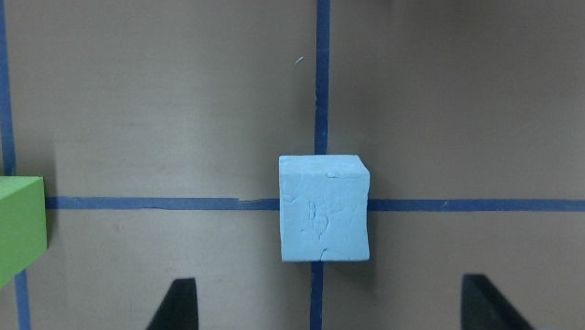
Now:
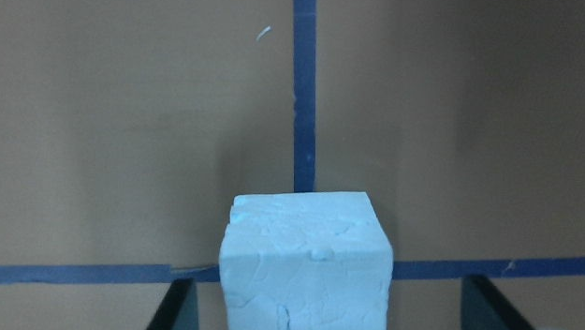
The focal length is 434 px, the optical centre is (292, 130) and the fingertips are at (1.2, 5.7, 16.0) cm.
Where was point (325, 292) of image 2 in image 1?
[334, 195]
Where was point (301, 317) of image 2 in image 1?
[322, 208]
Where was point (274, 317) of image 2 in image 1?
[307, 208]
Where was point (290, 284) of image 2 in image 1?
[316, 190]
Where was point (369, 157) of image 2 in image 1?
[359, 134]
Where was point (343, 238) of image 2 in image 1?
[343, 169]
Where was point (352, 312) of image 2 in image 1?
[348, 206]
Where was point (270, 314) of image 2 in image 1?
[305, 206]
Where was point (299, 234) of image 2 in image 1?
[321, 168]
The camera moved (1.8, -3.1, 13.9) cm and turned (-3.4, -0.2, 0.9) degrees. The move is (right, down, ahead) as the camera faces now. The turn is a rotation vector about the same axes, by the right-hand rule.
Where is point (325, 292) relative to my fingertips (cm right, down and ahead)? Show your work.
Same point in image 1: (334, 195)
Lens distortion: small
Without the rotation = (334, 195) rotated by (3.4, 0.2, -0.9) degrees = (336, 168)
Parallax in y = 168 - 292 = -124 px
Pixels from centre = 168 - 130 = 38 px
Depth = (focal length · move down - pixels from centre · move ahead) / parallax = (434 · (-3.1) - 38 · 13.9) / (-124) = (-1345.4 - 528.2) / (-124) = -1873.6 / (-124) = 15.1 cm
Right of the camera = (x - centre x) · depth / focal length = (325 - 292) · 15.1 / 434 = 1.1 cm
Down from the camera = (y - centre y) · depth / focal length = (292 - 130) · 15.1 / 434 = 5.6 cm
From the fingertips = (right, down, depth) - fingertips = (1.1, 5.6, 15.1) - (1.2, 5.7, 16.0) = (-0.1, -0.1, -0.9) cm
Would closing now pinch that exact spot? yes
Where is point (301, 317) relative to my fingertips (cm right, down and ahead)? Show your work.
Same point in image 1: (322, 208)
Lens distortion: small
Without the rotation = (322, 208) rotated by (3.4, 0.2, -0.9) degrees = (324, 181)
Parallax in y = 181 - 317 = -136 px
Pixels from centre = 181 - 130 = 51 px
Depth = (focal length · move down - pixels from centre · move ahead) / parallax = (434 · (-3.1) - 51 · 13.9) / (-136) = (-1345.4 - 708.9) / (-136) = -2054.3 / (-136) = 15.1 cm
Right of the camera = (x - centre x) · depth / focal length = (301 - 292) · 15.1 / 434 = 0.3 cm
Down from the camera = (y - centre y) · depth / focal length = (317 - 130) · 15.1 / 434 = 6.5 cm
From the fingertips = (right, down, depth) - fingertips = (0.3, 6.5, 15.1) - (1.2, 5.7, 16.0) = (-0.9, 0.8, -0.9) cm
Would closing now pinch that exact spot? yes
